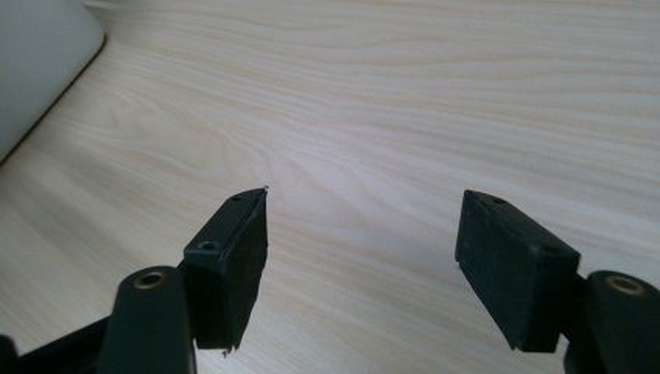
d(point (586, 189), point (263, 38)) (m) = 0.249
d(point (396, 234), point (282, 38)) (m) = 0.189
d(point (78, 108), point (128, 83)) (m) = 0.057
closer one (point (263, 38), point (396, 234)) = point (396, 234)
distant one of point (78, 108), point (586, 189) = point (78, 108)
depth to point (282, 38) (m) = 0.274
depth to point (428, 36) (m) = 0.229
